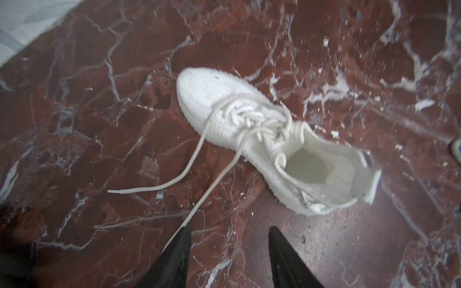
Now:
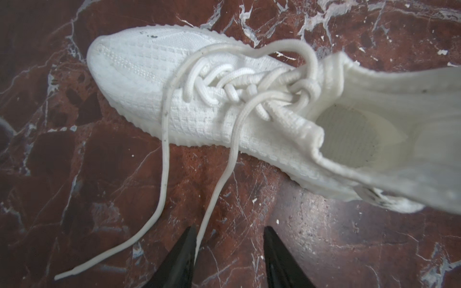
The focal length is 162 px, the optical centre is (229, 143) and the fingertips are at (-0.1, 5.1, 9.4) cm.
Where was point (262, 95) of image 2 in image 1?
[261, 128]
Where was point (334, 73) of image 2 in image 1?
[298, 130]
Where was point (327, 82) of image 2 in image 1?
[295, 134]
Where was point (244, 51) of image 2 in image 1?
[263, 103]
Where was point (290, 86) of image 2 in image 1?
[277, 129]
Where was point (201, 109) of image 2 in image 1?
[229, 124]
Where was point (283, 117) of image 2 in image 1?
[267, 142]
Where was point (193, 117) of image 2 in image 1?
[223, 127]
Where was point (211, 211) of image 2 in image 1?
[212, 189]
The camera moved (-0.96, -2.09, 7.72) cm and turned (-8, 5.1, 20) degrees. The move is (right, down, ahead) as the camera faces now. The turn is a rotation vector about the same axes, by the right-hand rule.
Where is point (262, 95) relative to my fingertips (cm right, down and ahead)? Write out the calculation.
In image 1: (261, 128)
Lens distortion: small
Corrected for the turn = (261, 128) rotated by (8, -5.1, -20) degrees = (236, 98)
Shift in x = 236 - 262 = -26 px
Pixels from centre = 236 - 229 = 7 px
Depth = (focal length × move right - pixels from centre × move ahead) / shift = (162 × (-0.96) - 7 × 7.72) / (-26) = (-155.52 - 54.04) / (-26) = -209.56 / (-26) = 8.1 cm
Right of the camera ≈ 1.7 cm
Down from the camera ≈ -2.2 cm
Offset = (right, down, depth) - fingertips = (1.7, -2.2, 8.1) - (-0.1, 5.1, 9.4) = (1.8, -7.3, -1.3) cm
Between the fingers? no
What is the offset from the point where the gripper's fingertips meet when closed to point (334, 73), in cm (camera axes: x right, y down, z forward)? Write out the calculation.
In image 1: (298, 130)
Lens distortion: small
Corrected for the turn = (298, 130) rotated by (8, -5.1, -20) degrees = (271, 87)
Shift in x = 271 - 334 = -63 px
Pixels from centre = 271 - 229 = 42 px
Depth = (focal length × move right - pixels from centre × move ahead) / shift = (162 × (-0.96) - 42 × 7.72) / (-63) = (-155.52 - 324.24) / (-63) = -479.76 / (-63) = 7.6 cm
Right of the camera ≈ 5.0 cm
Down from the camera ≈ -3.1 cm
Offset = (right, down, depth) - fingertips = (5.0, -3.1, 7.6) - (-0.1, 5.1, 9.4) = (5.1, -8.2, -1.8) cm
Between the fingers? no
